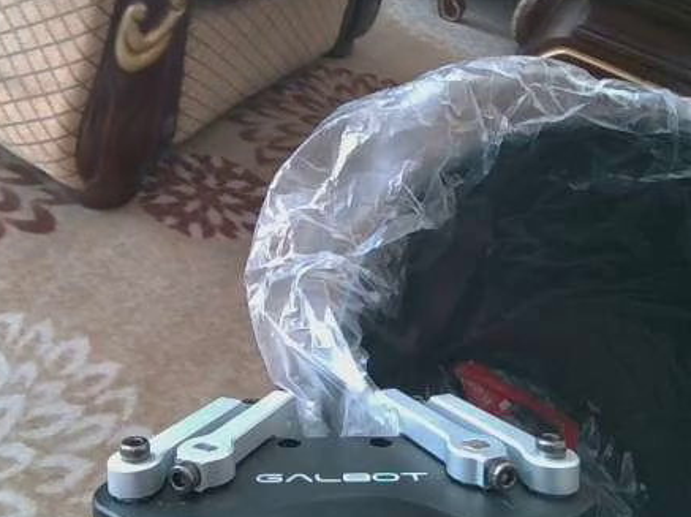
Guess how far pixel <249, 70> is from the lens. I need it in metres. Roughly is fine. 1.04 metres.
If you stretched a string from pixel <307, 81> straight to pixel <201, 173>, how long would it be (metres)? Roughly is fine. 0.45 metres.
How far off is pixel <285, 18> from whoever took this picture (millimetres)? 1064 millimetres.
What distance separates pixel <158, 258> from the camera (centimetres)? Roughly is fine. 82 centimetres.
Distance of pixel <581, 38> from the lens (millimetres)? 615 millimetres.
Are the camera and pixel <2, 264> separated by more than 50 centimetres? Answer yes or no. Yes.
